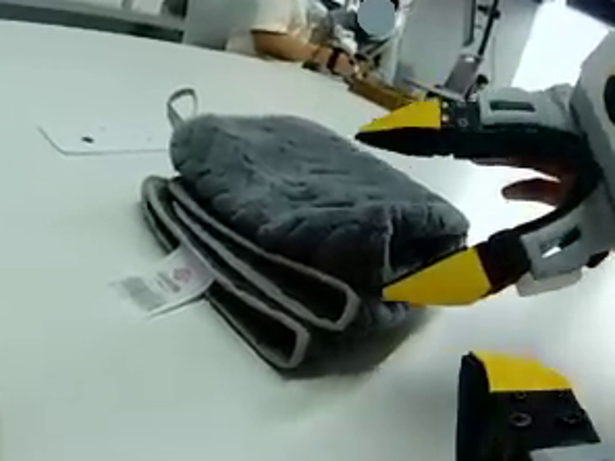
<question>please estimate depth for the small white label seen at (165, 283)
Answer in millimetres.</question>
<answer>It's 221 mm away.</answer>
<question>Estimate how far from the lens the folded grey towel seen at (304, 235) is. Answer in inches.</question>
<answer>I'd say 8.3 in.</answer>
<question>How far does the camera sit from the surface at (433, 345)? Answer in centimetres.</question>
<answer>Approximately 26.8 cm.</answer>
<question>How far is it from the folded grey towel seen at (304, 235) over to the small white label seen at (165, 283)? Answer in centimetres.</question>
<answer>I'd say 7.7 cm.</answer>
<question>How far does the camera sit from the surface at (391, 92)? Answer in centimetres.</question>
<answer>It's roughly 139.3 cm from the lens.</answer>
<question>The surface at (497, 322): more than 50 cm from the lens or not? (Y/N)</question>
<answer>N</answer>
